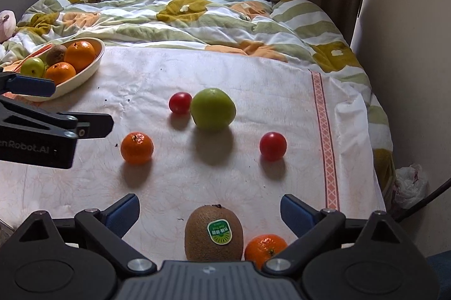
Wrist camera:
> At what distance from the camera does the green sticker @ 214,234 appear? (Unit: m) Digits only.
0.179
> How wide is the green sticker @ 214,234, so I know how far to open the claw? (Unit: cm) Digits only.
1.8
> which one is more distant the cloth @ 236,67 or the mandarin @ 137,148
cloth
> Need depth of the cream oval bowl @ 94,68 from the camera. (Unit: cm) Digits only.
37.1
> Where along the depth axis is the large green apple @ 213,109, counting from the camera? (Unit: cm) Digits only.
27.7
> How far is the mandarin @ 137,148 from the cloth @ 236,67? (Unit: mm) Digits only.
244
